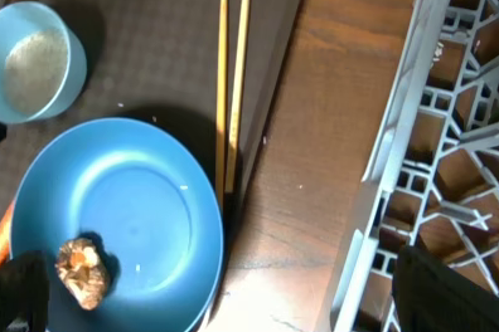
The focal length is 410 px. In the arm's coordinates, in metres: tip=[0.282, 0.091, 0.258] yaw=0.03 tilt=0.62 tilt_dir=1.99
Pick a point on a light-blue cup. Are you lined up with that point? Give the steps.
Light-blue cup: at (24, 19)
Spot straight below the gripper: (307, 215)
Gap right in the image ~ -0.277 m
Gap up in the image ~ 0.193 m
Image right, in the arm's axes = (cos(yaw), sin(yaw)) = (cos(0.03), sin(0.03)) = (1.000, 0.030)
Image up, in the arm's axes = (-sin(yaw), cos(yaw)) = (-0.030, 1.000)
Move = gap right * image right + gap up * image up = -0.277 * (1.000, 0.030) + 0.193 * (-0.030, 1.000) = (-0.283, 0.185) m
Target = tip + move = (0.282, 0.091) + (-0.283, 0.185) = (-0.001, 0.276) m
Length of the move = sqrt((-0.283)**2 + 0.185**2) = 0.338 m
Lined up (within 0.02 m)? 0.338 >= 0.02, so no
